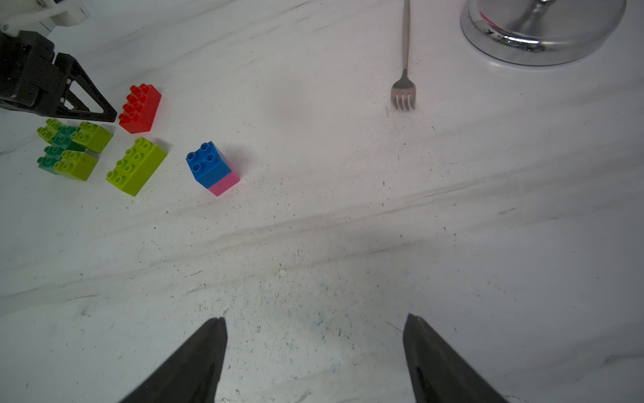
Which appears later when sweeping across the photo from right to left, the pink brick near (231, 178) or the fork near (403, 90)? the pink brick
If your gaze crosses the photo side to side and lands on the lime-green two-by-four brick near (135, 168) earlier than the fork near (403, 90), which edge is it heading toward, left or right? right
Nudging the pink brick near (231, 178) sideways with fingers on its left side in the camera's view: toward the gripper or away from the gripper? toward the gripper
